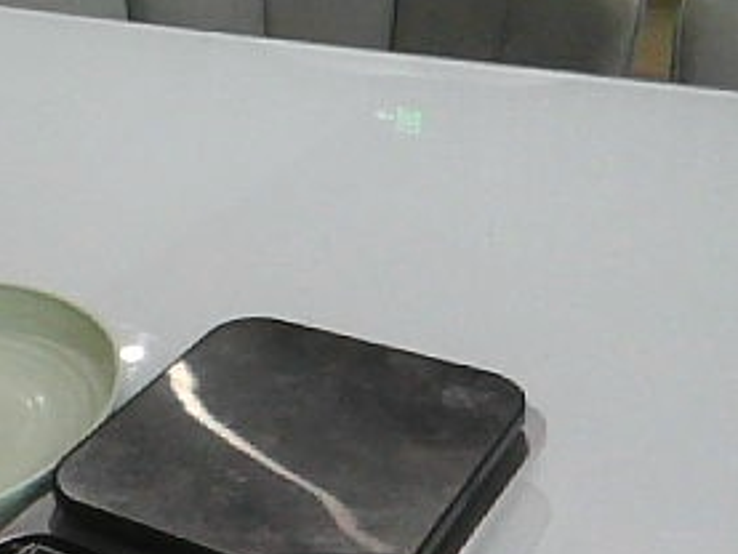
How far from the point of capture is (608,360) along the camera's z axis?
0.597m

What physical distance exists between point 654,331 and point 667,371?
3.5 centimetres

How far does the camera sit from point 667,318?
631mm

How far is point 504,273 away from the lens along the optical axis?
67.4 centimetres

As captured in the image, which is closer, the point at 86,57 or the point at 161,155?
the point at 161,155

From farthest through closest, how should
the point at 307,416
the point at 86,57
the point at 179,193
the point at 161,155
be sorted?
the point at 86,57 → the point at 161,155 → the point at 179,193 → the point at 307,416

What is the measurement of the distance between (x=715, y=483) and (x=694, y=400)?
2.27 inches

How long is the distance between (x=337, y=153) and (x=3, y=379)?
0.313m

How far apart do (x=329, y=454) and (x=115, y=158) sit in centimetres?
41.1

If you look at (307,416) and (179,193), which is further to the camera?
(179,193)

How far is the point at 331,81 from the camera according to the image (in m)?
0.941

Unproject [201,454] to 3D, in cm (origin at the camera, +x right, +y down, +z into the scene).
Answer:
(-6.0, 6.3, 46.4)

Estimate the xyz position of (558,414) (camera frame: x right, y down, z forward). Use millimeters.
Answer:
(78, 57, 560)

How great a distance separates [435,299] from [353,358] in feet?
0.434

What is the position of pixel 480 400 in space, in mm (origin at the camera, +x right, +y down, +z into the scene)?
(41, 46, 496)

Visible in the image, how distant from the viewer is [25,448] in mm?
520

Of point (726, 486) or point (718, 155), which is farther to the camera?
point (718, 155)

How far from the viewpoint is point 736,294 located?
65.2cm

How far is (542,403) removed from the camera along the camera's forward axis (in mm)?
566

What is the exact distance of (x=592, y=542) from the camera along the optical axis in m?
0.485

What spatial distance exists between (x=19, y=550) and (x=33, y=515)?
0.72 inches

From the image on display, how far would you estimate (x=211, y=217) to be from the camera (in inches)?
29.06

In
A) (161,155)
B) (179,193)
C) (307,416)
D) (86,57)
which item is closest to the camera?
(307,416)
